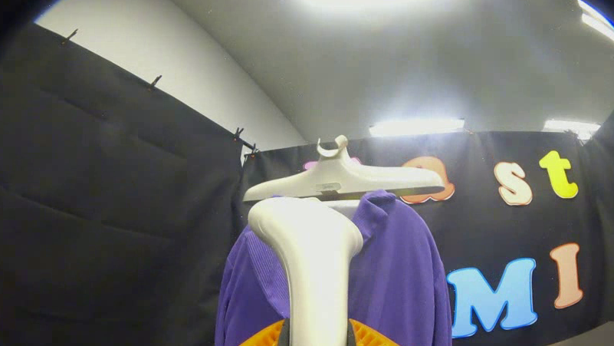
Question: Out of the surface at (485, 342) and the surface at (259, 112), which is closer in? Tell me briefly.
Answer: The surface at (485, 342).

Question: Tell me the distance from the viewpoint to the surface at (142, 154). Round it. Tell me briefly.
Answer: It's 79 centimeters away.

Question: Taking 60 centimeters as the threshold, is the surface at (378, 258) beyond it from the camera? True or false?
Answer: False

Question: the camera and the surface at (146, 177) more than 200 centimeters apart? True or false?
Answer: False

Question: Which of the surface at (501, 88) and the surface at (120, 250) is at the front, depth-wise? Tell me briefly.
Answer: Closer: the surface at (120, 250)

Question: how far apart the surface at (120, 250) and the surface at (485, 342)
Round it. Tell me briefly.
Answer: 126 centimeters

